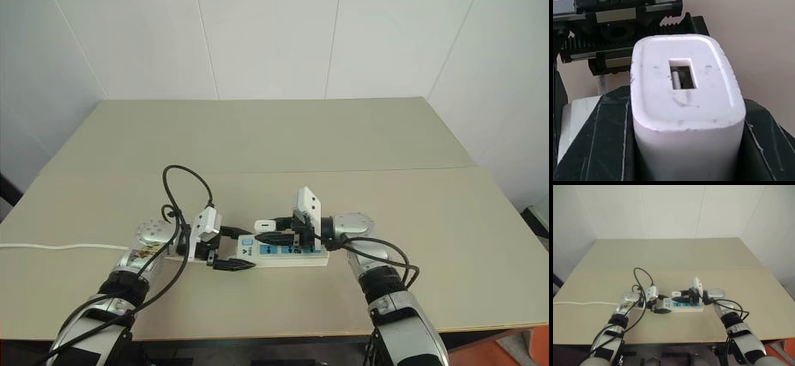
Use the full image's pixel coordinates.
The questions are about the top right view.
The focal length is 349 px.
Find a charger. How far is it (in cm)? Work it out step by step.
Location: (683, 113)
Edge pixels: (638, 151), (738, 151)
Apparent span = 738 - 638 = 100 px
Physical span ≈ 2.0 cm
Distance from the camera = focal length · physical span / apparent span = 349 · 2.0 / 100 = 7.0 cm
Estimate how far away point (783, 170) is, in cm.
6.3
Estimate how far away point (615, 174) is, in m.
0.061
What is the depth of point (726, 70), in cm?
7.9
